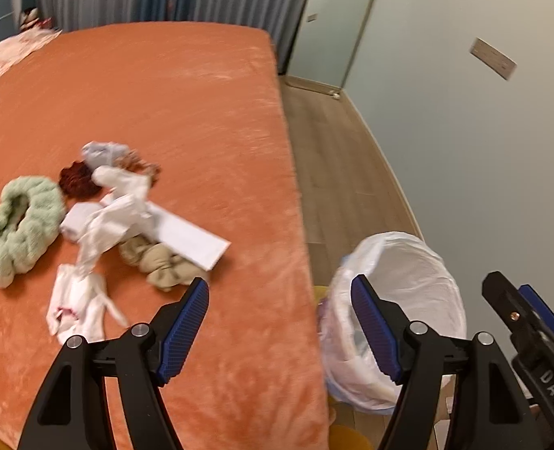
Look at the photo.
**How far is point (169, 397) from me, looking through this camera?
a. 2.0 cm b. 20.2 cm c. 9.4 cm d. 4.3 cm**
b

